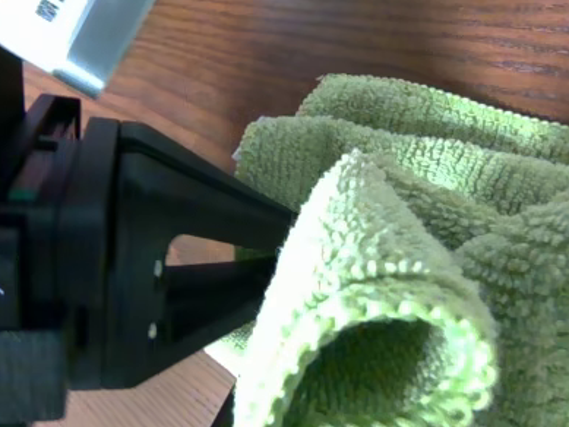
[INFO] the surface at (73,287) ↔ the surface at (540,66) distance: 5.6 in
[INFO] camera range to the surface at (73,287): 4.2 in
[INFO] more remote of the surface at (484,94) and the surface at (113,255): the surface at (484,94)
[INFO] the surface at (480,165) camera distance: 5.3 in
